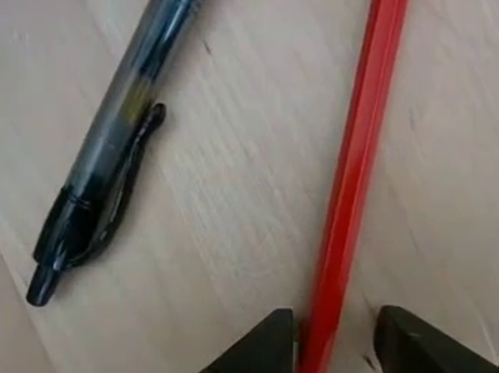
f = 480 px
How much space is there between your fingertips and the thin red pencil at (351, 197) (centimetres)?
3.3 centimetres
